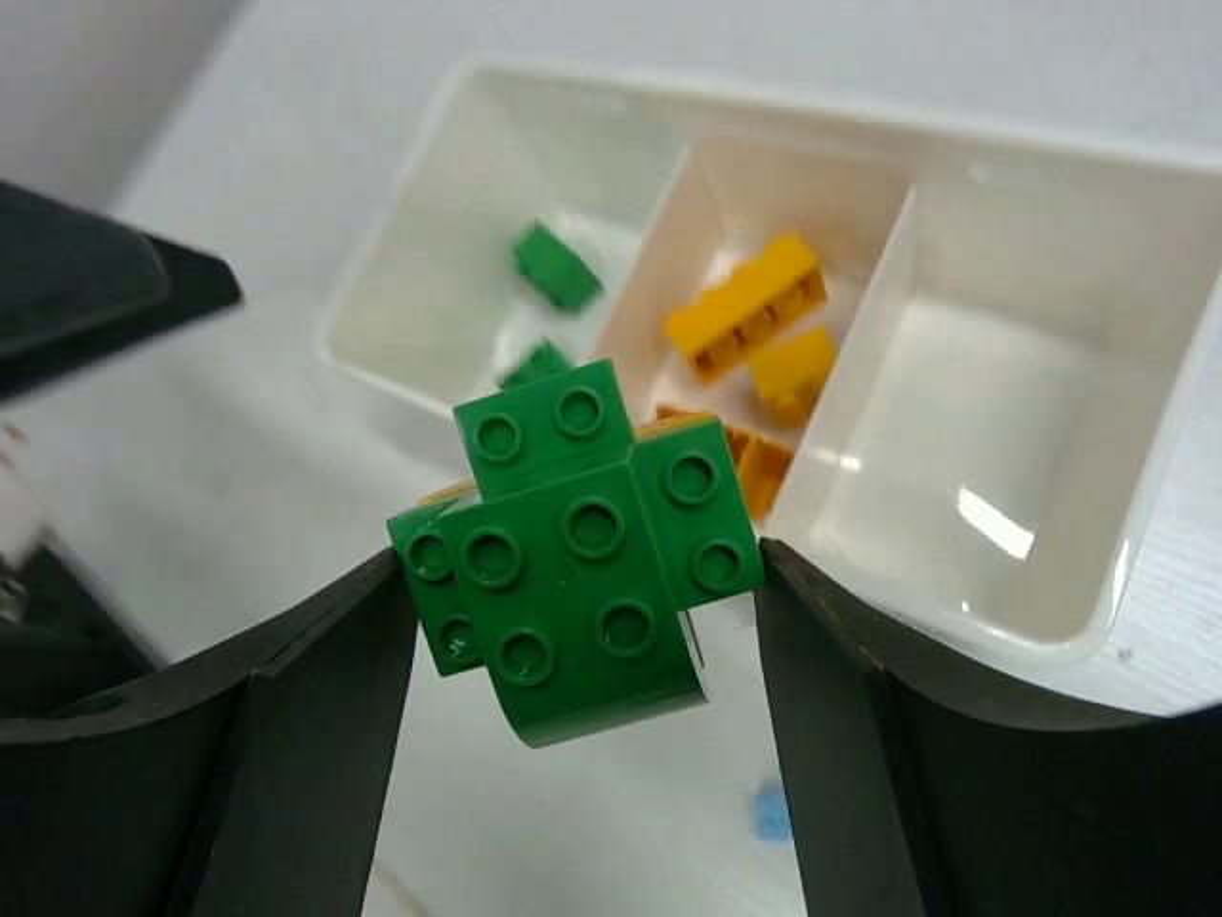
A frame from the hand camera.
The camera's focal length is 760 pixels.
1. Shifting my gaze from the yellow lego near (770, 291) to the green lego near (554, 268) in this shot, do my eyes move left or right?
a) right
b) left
b
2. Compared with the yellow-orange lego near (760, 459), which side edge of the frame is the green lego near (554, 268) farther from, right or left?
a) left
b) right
b
